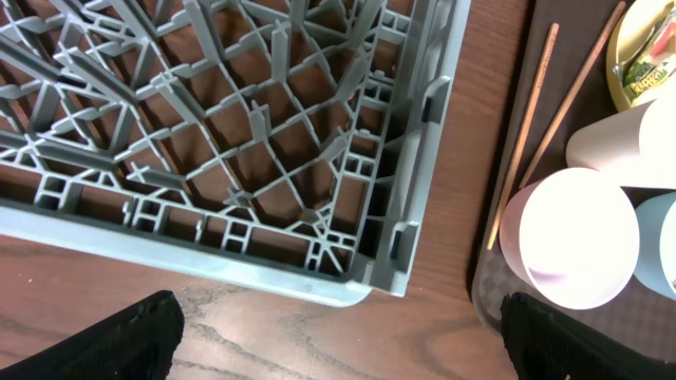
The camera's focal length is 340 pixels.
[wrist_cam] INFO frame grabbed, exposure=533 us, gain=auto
Input: Work out how far the dish rack near (264, 158) is from the camera's viewpoint. [cm] No need to be exact.
Output: 29 centimeters
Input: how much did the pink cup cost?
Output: Can't tell the price from a photo.
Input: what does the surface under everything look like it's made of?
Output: It looks like wood, or a wood-grain finish.
Input: Is the surface at (637, 112) in excess of 19 centimeters from the lens?
Output: yes
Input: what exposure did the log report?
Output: 533 us
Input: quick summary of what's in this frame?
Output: A grey plastic rack sits on a wooden surface next to a dark tray holding cups, a pair of sticks and a yellow container with a packet in it, with two black gripper fingers at the bottom edge.
Input: the point near (571, 238) or the white cup near (623, 143) nearer to camera
Output: the white cup
